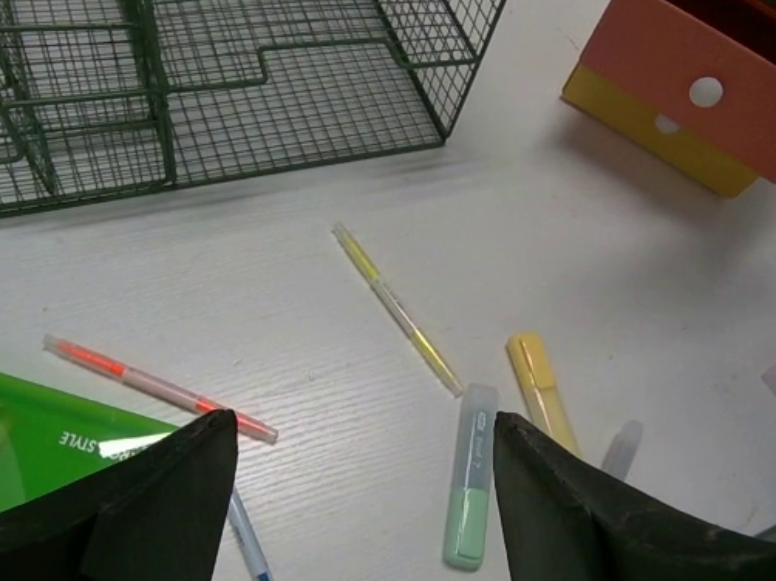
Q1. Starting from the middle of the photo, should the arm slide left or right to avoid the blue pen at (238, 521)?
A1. Right

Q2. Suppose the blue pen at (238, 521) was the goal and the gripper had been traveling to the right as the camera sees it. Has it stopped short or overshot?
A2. Overshot

